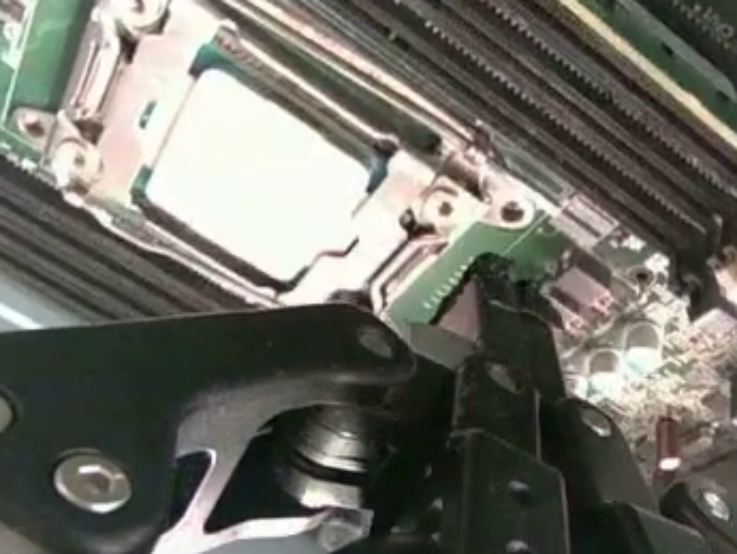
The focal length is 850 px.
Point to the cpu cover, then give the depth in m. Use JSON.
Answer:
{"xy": [101, 63], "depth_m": 0.176}

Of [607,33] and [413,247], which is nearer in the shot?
[607,33]

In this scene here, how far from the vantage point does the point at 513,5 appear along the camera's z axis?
0.477 ft

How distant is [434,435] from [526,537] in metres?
0.032

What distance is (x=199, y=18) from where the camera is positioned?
16.3 centimetres

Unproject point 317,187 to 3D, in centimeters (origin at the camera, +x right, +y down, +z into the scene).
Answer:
(-1.0, -1.8, 18.0)

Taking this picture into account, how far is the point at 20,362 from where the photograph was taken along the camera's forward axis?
0.259 ft

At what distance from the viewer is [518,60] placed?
0.152m

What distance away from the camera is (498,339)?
0.434 ft

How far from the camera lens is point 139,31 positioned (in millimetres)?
170

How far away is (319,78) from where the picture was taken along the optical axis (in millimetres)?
168

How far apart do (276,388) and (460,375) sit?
0.100 ft

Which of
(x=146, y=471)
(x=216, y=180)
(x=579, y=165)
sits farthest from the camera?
(x=216, y=180)

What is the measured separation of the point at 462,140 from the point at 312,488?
0.086 metres

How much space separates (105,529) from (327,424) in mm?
45

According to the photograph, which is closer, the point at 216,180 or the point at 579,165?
the point at 579,165

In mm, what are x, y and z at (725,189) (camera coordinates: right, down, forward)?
(68, -17, 158)

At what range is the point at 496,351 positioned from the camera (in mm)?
128
